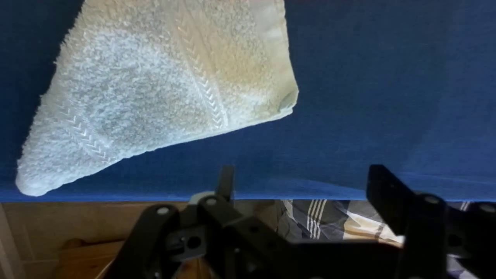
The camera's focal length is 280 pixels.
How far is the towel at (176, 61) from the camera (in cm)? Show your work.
Real size ≈ 18.0 cm
Opposite edges: (40, 105), (285, 26)
Size in the image = sqrt((285 - 40)^2 + (105 - 26)^2) = 257 px
Depth = focal length * real size / size in the image = 280 * 18.0 / 257 = 19.6 cm
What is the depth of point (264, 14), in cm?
20.3
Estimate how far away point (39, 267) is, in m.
1.227
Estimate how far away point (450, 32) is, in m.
0.237
